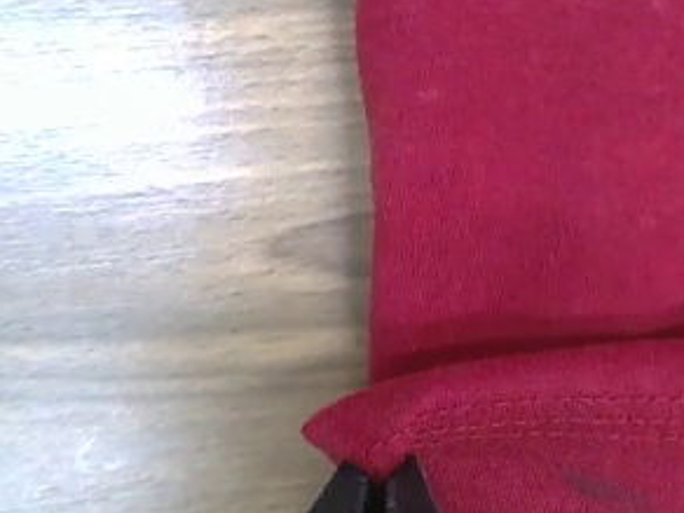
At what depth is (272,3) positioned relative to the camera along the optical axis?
14.8cm

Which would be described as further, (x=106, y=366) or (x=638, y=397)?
(x=106, y=366)

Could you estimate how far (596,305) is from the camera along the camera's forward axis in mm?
147

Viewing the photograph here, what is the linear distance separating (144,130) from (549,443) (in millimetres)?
80

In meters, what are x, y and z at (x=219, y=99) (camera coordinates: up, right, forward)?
(0.024, -0.019, 0.151)

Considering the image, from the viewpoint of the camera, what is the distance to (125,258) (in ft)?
0.506

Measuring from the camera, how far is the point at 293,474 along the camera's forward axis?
0.162 meters

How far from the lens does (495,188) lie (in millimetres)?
143

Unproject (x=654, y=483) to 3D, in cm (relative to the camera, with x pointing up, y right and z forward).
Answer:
(-3.6, 4.9, 13.8)

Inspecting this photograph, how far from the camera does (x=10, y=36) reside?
0.484 ft

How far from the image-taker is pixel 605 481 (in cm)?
13.8

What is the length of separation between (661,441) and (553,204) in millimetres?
41

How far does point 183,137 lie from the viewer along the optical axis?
151 millimetres

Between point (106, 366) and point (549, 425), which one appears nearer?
point (549, 425)

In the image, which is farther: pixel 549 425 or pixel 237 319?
pixel 237 319

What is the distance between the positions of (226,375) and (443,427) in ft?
0.139

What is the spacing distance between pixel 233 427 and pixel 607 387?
2.56 inches

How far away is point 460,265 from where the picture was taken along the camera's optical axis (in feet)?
0.473

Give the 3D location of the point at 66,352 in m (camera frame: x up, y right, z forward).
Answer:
(-0.016, -0.046, 0.157)

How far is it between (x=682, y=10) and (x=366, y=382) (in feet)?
0.250

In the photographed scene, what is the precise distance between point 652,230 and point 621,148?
14mm
